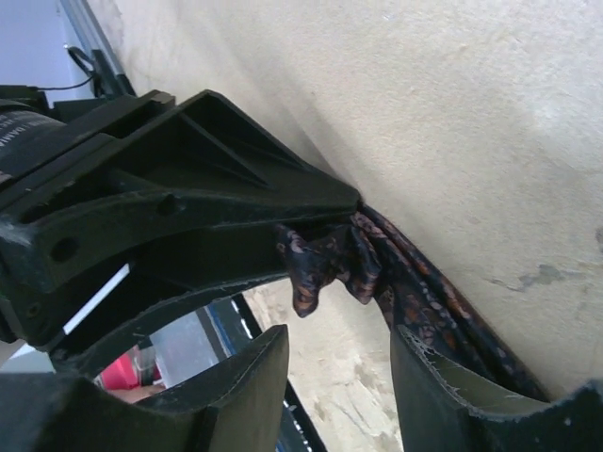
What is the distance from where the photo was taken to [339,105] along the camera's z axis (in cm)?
17.9

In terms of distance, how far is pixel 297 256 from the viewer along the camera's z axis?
16.1cm

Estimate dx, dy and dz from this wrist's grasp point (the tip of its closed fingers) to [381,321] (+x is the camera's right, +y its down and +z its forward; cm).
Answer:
(2.6, 0.9, 5.0)

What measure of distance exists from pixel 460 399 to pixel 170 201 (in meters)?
0.107

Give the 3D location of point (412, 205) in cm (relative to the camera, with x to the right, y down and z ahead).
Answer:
(4.4, -0.8, 15.8)

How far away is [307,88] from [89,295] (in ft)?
0.419

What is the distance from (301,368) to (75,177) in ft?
0.696

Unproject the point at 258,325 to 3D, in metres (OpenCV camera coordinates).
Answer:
(-0.035, 0.082, 0.342)

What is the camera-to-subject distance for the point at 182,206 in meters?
0.142

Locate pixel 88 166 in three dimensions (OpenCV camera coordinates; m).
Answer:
(-0.065, -0.018, 0.132)

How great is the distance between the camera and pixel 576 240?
10.7 cm

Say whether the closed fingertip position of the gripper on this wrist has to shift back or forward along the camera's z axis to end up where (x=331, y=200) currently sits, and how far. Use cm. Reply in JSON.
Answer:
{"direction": "forward", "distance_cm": 2.5}

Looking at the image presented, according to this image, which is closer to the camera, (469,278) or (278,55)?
(469,278)

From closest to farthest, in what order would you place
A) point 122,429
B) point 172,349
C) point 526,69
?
1. point 122,429
2. point 526,69
3. point 172,349

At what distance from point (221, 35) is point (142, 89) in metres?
0.218

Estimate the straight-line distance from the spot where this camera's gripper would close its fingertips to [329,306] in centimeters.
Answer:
9.0

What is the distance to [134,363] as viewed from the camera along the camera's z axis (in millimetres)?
898

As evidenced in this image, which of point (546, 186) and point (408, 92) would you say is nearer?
point (546, 186)

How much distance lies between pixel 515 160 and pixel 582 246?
31 mm

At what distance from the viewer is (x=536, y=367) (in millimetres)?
128

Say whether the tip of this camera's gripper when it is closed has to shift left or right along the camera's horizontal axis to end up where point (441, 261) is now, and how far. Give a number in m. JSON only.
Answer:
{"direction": "right", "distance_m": 0.041}

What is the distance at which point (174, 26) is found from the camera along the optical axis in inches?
12.47

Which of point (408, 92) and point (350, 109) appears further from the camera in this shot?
point (350, 109)

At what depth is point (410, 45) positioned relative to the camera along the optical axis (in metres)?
0.139

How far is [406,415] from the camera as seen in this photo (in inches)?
4.08

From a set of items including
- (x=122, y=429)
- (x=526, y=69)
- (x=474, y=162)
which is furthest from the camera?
(x=474, y=162)

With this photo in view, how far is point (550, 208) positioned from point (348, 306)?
126mm
